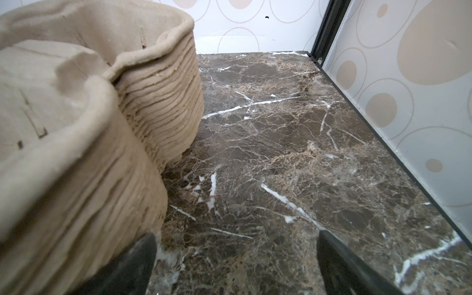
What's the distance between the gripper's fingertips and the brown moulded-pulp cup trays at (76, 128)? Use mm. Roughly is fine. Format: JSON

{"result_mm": 87}

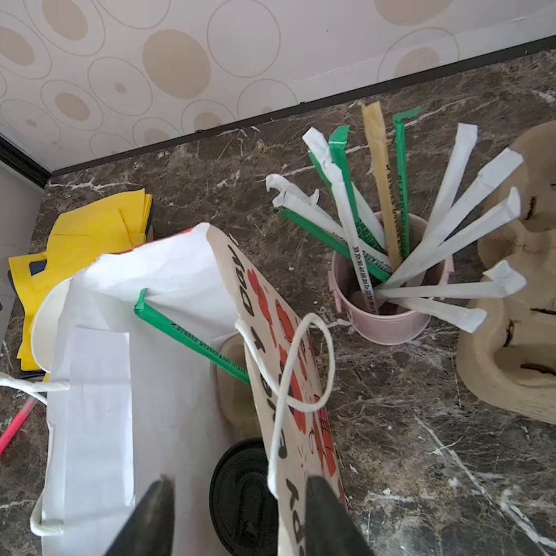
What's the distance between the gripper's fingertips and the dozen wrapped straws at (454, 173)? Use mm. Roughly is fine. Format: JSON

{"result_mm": 267}

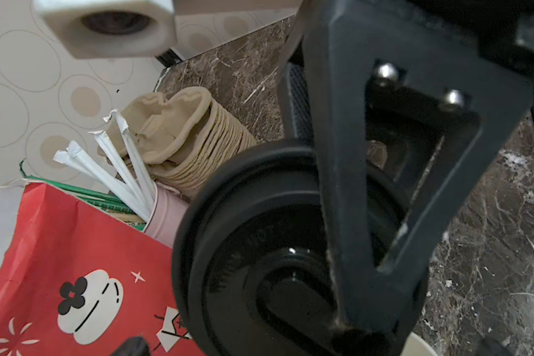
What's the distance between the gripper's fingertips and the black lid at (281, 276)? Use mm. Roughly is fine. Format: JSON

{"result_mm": 23}

